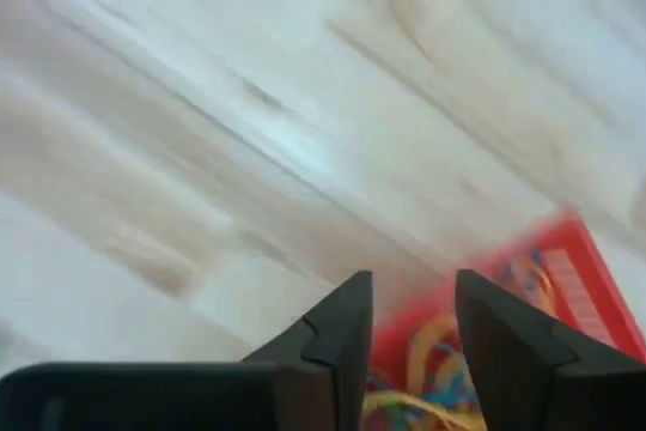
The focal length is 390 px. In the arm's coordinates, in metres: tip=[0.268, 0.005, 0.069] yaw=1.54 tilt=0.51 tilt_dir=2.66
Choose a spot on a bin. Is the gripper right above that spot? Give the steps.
Bin: pixel (595, 285)
Spot straight below the gripper: (356, 270)
Offset right in the picture ≈ 0.099 m
Offset up in the picture ≈ -0.005 m
Picture right, in the arm's axes = (cos(yaw), sin(yaw)) = (cos(1.54), sin(1.54)) = (0.031, 1.000)
Picture up, in the arm's axes = (-sin(yaw), cos(yaw)) = (-1.000, 0.031)
Move = offset right × picture right + offset up × picture up = 0.099 × (0.031, 1.000) + (-0.005) × (-1.000, 0.031) = (0.008, 0.099) m
Goal = tip + move = (0.268, 0.005) + (0.008, 0.099) = (0.276, 0.104) m
Length of the move = √(0.008² + 0.099²) = 0.099 m
Lined up (within 0.02 m)? 0.099 ≥ 0.02, so no
